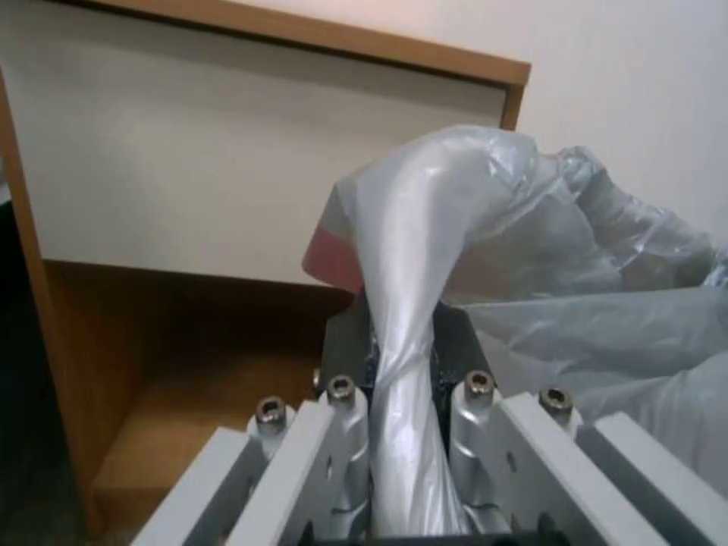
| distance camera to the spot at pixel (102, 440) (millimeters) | 419 |
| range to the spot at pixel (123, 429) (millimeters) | 458 |
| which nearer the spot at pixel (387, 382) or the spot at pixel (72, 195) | spot at pixel (387, 382) |
